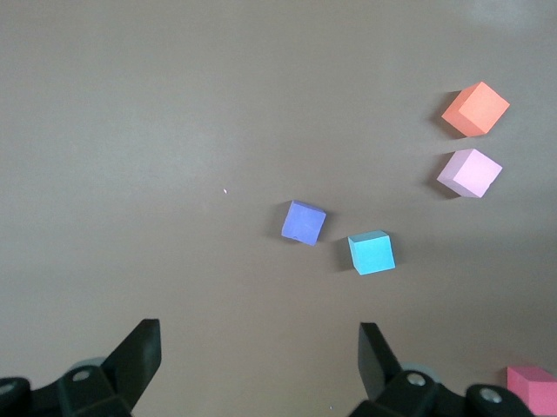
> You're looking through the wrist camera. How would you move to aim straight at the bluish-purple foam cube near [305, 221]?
right by 5.0 cm, up by 1.1 cm
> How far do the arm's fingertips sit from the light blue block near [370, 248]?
44.3 cm
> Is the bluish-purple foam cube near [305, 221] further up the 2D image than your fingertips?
yes
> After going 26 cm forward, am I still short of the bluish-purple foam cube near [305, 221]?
yes
